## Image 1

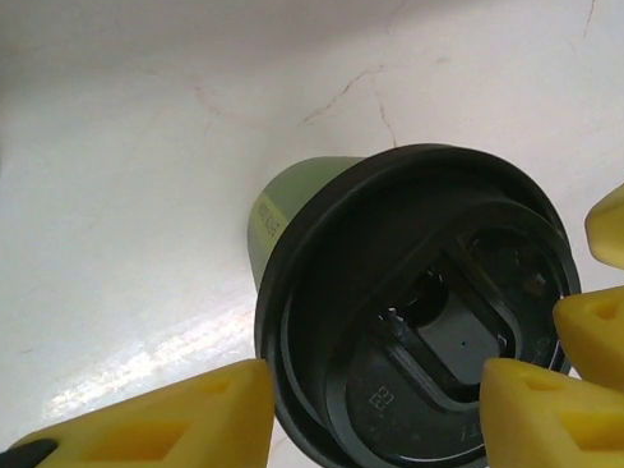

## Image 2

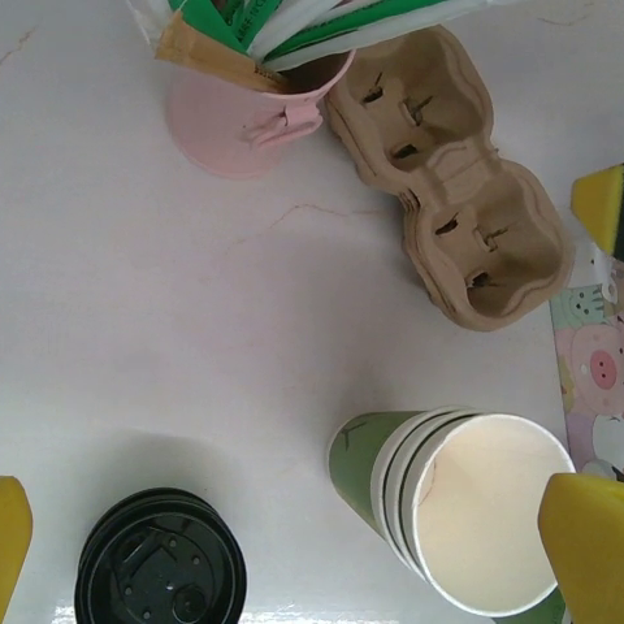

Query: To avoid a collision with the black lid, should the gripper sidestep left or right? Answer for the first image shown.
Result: left
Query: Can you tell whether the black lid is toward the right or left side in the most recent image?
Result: left
